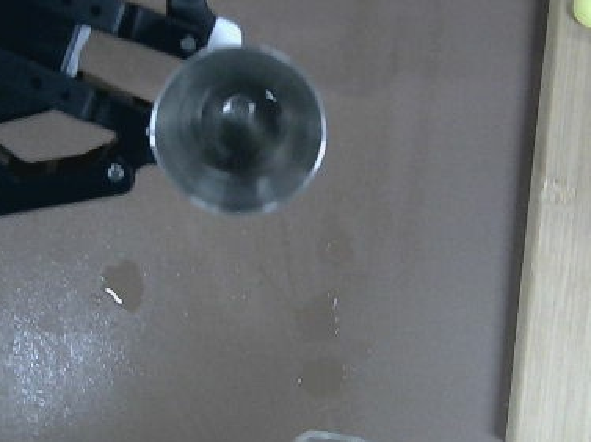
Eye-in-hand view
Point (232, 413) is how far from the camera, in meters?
0.411 meters
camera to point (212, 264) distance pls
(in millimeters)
405 millimeters
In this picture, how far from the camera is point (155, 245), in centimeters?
40.5 centimeters
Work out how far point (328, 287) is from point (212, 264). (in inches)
2.6 inches
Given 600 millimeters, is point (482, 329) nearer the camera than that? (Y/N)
Y
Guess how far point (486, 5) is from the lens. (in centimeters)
38.5 centimeters
